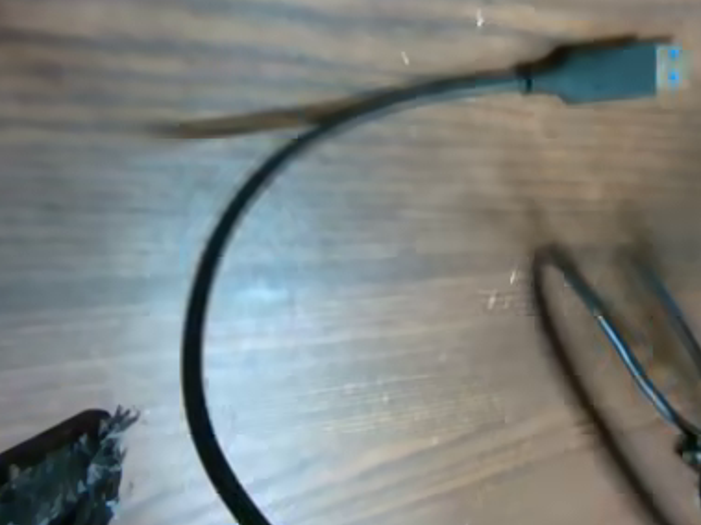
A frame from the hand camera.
Which of the spot at column 132, row 98 or the spot at column 163, row 322 is the shorter distance from the camera? spot at column 132, row 98
Work out how far the spot at column 246, row 274 is from the camera's viewpoint. Answer in centimetres. Number only. 16.3
The spot at column 505, row 398: less than 10 centimeters from camera? no
